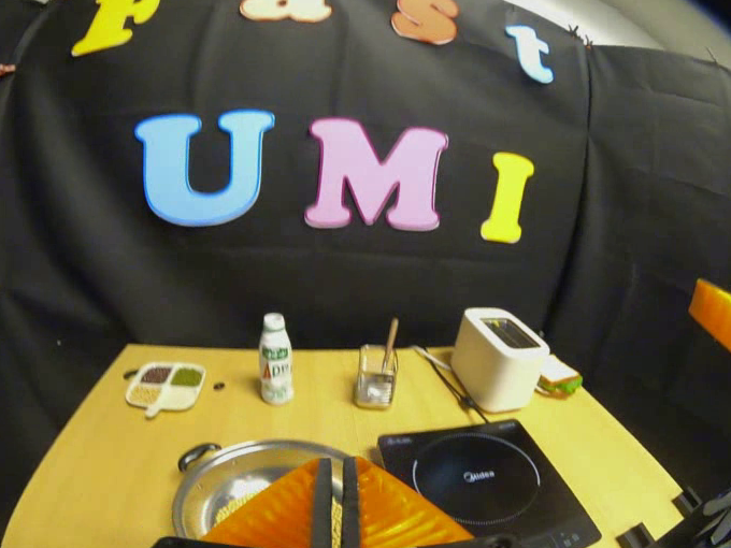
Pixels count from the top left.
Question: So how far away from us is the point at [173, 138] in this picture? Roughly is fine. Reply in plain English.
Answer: The distance between the lens and the point at [173, 138] is 66 cm.

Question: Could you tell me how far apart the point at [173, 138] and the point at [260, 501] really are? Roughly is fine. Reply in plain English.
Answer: Going straight from the point at [173, 138] to the point at [260, 501] covers 84 cm.

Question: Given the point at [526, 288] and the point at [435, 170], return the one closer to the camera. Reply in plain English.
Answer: Comparing the point at [526, 288] with the point at [435, 170], the nearer to the camera is the point at [435, 170].

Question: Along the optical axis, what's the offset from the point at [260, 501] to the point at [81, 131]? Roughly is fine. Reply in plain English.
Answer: Subtracting the depth of the point at [260, 501] from that of the point at [81, 131] gives 47 cm.

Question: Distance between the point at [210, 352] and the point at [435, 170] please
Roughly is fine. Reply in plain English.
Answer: Going straight from the point at [210, 352] to the point at [435, 170] covers 80 cm.

